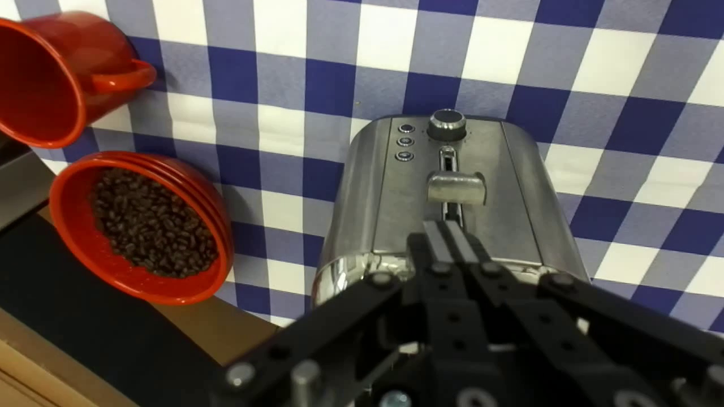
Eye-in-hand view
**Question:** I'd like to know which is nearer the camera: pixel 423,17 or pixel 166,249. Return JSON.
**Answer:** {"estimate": "pixel 423,17"}

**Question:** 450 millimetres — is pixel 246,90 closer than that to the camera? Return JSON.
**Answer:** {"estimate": true}

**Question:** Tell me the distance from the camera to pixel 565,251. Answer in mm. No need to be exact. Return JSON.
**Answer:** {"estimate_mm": 213}

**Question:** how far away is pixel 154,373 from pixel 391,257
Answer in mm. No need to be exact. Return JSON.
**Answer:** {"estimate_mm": 700}

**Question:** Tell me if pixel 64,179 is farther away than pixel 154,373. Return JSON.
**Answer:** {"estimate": false}

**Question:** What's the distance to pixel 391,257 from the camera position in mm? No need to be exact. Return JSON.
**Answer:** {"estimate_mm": 205}

